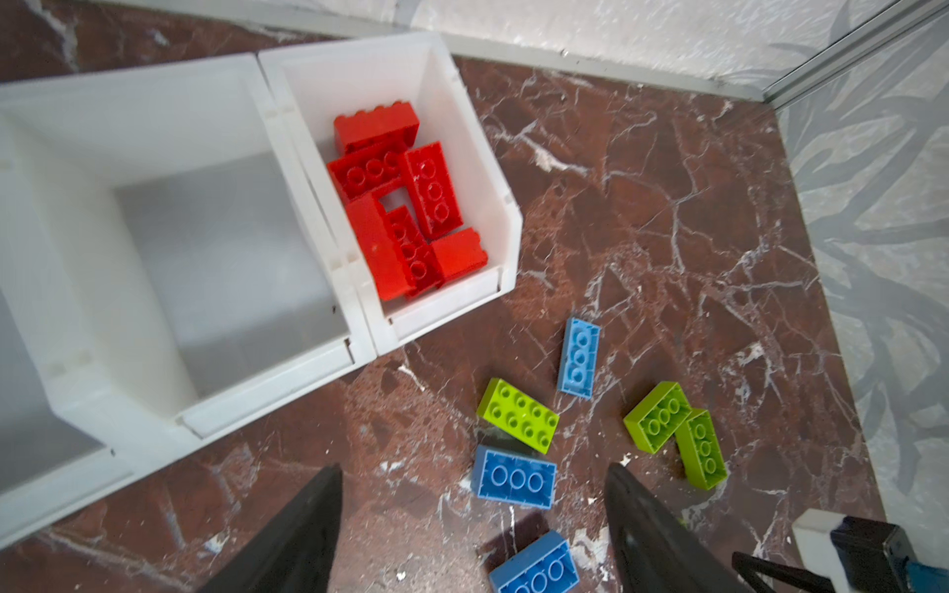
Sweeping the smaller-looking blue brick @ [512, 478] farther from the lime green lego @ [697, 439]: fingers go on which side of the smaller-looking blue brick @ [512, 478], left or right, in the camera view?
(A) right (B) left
(A) right

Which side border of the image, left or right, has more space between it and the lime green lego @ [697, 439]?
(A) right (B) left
(B) left

